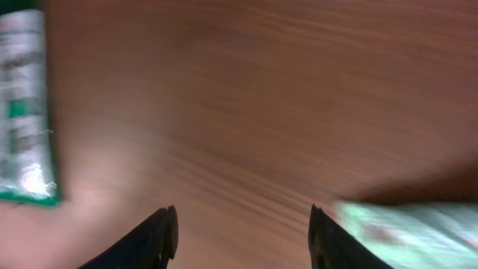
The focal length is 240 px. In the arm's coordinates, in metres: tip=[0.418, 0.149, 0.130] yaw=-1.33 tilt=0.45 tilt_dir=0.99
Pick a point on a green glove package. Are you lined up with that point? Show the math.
Green glove package: pixel (27, 164)
Spot straight below the gripper: (284, 157)
Gap right in the picture ≈ -0.344 m
Gap up in the picture ≈ -0.031 m
Picture right, in the arm's axes = (cos(yaw), sin(yaw)) = (cos(-1.33), sin(-1.33)) = (0.238, -0.971)
Picture up, in the arm's axes = (-sin(yaw), cos(yaw)) = (0.971, 0.238)
Move = gap right × picture right + gap up × picture up = -0.344 × (0.238, -0.971) + (-0.031) × (0.971, 0.238) = (-0.112, 0.327) m
Goal = tip + move = (0.418, 0.149) + (-0.112, 0.327) = (0.306, 0.476) m
Length of the move = √((-0.112)² + 0.327²) = 0.346 m
Lined up (within 0.02 m)? 0.346 ≥ 0.02, so no
